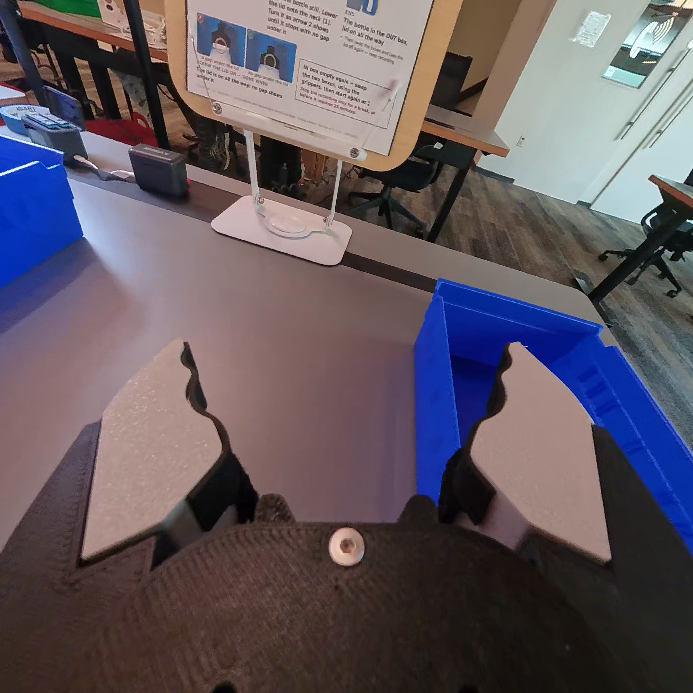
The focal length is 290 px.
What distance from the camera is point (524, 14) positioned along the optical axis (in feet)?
11.946

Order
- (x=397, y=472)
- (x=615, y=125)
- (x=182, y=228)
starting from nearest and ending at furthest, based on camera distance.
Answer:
(x=397, y=472)
(x=182, y=228)
(x=615, y=125)

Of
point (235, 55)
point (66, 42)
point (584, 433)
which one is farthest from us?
point (66, 42)

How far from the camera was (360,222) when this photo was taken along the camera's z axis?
0.628 m

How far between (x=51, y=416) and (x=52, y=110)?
0.607 m

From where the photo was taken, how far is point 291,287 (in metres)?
0.431

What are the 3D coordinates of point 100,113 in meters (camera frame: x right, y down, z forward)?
(-1.789, -1.697, 2.118)

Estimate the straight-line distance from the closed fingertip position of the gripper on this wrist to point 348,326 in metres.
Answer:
0.258

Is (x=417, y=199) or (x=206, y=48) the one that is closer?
(x=206, y=48)

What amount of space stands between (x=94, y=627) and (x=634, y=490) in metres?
0.103

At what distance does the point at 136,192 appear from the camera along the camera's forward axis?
505mm

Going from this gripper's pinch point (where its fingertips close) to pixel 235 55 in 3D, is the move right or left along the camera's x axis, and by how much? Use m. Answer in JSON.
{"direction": "left", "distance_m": 0.137}

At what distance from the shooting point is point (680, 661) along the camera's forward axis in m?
0.042

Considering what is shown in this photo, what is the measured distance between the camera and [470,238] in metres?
2.493

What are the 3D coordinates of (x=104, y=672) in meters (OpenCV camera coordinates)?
(-0.031, 0.042, 0.038)

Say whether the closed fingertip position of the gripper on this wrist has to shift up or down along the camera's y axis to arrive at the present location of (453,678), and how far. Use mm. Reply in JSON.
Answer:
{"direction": "down", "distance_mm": 51}

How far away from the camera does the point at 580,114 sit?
11.143ft

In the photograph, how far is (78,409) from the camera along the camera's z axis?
0.837 feet

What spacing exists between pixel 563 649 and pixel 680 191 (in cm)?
261.6

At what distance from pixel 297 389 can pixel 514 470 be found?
0.267 m

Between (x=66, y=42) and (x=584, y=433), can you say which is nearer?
(x=584, y=433)

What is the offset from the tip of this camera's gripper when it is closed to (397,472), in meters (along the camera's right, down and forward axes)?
(0.052, 0.131, 0.138)

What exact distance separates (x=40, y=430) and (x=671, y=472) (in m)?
0.529

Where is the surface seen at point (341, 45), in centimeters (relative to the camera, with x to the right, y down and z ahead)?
(-0.5, -36.2, 34.9)

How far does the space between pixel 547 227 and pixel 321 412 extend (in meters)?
3.791

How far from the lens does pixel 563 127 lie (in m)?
3.507

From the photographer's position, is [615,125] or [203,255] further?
[615,125]
